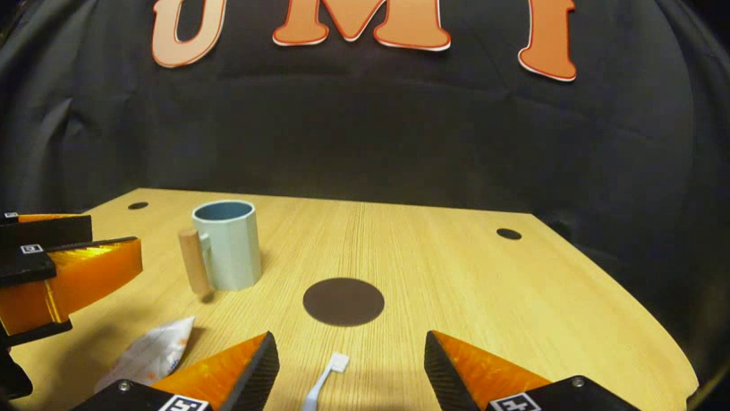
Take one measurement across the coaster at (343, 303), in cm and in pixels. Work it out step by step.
Physical size ≈ 8.5 cm
Edge pixels: (302, 302), (384, 302)
Apparent size = 384 − 302 = 82 px
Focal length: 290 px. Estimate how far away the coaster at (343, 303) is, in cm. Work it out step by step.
Depth = focal length × physical size / apparent size = 290 × 8.5 / 82 = 30.1 cm
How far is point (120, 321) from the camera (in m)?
0.213
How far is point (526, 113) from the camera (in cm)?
45.7
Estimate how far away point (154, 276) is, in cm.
30.1
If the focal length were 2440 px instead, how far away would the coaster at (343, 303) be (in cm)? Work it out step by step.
Depth = focal length × physical size / apparent size = 2440 × 8.5 / 82 = 252.9 cm
